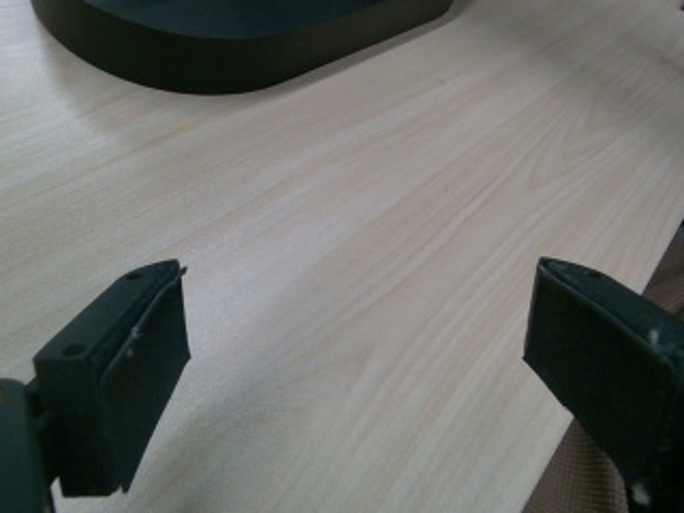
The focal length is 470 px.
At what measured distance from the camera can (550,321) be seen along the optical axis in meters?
0.092

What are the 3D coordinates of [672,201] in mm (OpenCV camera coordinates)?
(190, -32, 278)

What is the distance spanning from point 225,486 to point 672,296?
12.63 inches

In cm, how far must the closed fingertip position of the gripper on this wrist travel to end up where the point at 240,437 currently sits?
6.3

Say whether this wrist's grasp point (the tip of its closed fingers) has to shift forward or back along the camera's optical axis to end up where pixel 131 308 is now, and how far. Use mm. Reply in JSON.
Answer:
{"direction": "back", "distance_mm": 38}

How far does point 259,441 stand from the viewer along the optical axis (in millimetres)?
140

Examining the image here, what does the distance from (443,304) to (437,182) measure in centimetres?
6.7

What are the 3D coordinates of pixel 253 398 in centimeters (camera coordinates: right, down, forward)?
(-2.8, 4.5, 14.6)

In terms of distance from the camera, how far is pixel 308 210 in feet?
0.635

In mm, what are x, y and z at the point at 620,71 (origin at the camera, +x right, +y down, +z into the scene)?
(206, -137, 356)

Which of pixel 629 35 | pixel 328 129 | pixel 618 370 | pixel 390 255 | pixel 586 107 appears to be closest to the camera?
pixel 618 370

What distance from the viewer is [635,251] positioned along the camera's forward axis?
24.4cm

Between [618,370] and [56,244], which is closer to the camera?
[618,370]

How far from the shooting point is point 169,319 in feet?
0.292

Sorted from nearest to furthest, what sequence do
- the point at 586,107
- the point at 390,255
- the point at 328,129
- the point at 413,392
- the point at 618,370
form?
the point at 618,370, the point at 413,392, the point at 390,255, the point at 328,129, the point at 586,107

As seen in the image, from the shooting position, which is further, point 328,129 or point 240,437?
point 328,129

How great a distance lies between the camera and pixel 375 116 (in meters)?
0.240

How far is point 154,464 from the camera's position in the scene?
12.8 cm

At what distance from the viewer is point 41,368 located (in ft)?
0.203

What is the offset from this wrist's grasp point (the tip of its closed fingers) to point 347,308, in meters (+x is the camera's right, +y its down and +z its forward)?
(0.000, 0.012, 0.061)

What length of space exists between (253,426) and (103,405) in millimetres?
84

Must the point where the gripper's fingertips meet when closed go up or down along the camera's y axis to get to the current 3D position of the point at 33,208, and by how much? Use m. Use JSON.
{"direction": "up", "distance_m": 0.025}

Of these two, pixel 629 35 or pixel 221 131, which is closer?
pixel 221 131

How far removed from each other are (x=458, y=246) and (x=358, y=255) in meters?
0.049

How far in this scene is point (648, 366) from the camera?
7.0cm

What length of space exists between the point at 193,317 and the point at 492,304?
0.120 metres

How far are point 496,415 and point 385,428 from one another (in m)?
0.044
